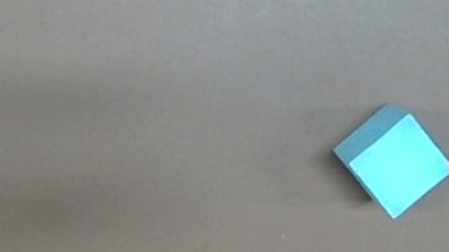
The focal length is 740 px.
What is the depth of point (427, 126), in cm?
61.7
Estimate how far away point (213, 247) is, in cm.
62.9
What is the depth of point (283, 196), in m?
0.623
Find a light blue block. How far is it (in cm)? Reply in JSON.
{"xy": [391, 154], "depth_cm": 55.9}
